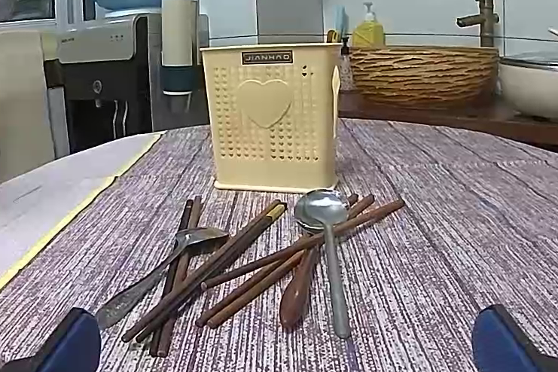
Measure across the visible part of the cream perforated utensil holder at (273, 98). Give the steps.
Real size ~ 13.4 cm
Edge pixels: (210, 121), (336, 116)
Size in pixels = sqrt((336 - 210)**2 + (121 - 116)**2) = 126 px
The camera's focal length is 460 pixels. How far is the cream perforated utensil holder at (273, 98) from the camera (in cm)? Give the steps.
Distance from the camera = focal length * real size / size in pixels = 460 * 13.4 / 126 = 48.9 cm
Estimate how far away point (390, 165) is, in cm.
57.0
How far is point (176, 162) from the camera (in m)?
0.631
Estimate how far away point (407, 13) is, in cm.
134.2
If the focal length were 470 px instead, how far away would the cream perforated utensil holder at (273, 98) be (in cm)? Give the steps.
Distance from the camera = focal length * real size / size in pixels = 470 * 13.4 / 126 = 50.0 cm
